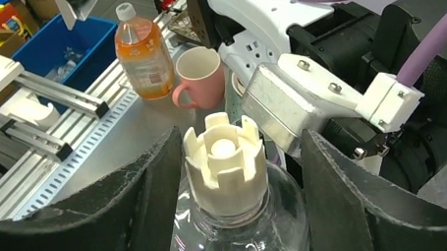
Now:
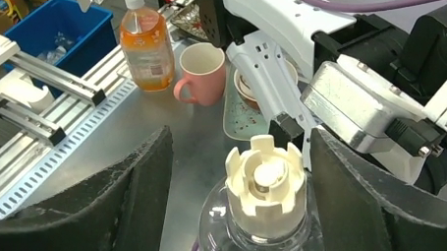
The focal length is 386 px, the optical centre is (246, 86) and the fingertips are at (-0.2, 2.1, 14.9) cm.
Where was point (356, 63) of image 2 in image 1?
[297, 61]
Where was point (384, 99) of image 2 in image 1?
[320, 99]
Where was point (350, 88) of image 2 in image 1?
[281, 89]
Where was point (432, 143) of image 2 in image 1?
[371, 143]
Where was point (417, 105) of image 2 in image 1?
[358, 102]
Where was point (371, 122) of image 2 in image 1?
[302, 125]
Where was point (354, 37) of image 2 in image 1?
[331, 28]
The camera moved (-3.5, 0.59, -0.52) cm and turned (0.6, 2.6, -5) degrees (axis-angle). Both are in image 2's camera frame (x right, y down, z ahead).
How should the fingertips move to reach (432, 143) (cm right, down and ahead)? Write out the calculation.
Same point in image 1: (371, 143)
Lens distortion: small
With the camera's turn undone = (371, 143) rotated by (-0.6, -2.6, 5) degrees = (347, 156)
Shift in x = 347 - 432 = -85 px
Pixels from centre = 347 - 246 = 101 px
Depth = (focal length × move right - pixels from centre × move ahead) / shift = (386 × (-3.5) - 101 × (-0.52)) / (-85) = (-1351 - (-52.52)) / (-85) = -1298.48 / (-85) = 15.3 cm
Right of the camera = (x - centre x) × depth / focal length = (432 - 246) × 15.3 / 386 = 7.4 cm
Down from the camera = (y - centre y) × depth / focal length = (143 - 86) × 15.3 / 386 = 2.3 cm
From the fingertips = (right, down, depth) - fingertips = (7.4, 2.3, 15.3) - (-0.2, 2.1, 14.9) = (7.6, 0.2, 0.4) cm
Between the fingers? no
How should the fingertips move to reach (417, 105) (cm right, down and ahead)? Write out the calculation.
Same point in image 1: (358, 102)
Lens distortion: small
With the camera's turn undone = (358, 102) rotated by (-0.6, -2.6, 5) degrees = (337, 115)
Shift in x = 337 - 417 = -80 px
Pixels from centre = 337 - 246 = 91 px
Depth = (focal length × move right - pixels from centre × move ahead) / shift = (386 × (-3.5) - 91 × (-0.52)) / (-80) = (-1351 - (-47.32)) / (-80) = -1303.68 / (-80) = 16.3 cm
Right of the camera = (x - centre x) × depth / focal length = (417 - 246) × 16.3 / 386 = 7.2 cm
Down from the camera = (y - centre y) × depth / focal length = (105 - 86) × 16.3 / 386 = 0.8 cm
From the fingertips = (right, down, depth) - fingertips = (7.2, 0.8, 16.3) - (-0.2, 2.1, 14.9) = (7.4, -1.3, 1.4) cm
Between the fingers? no
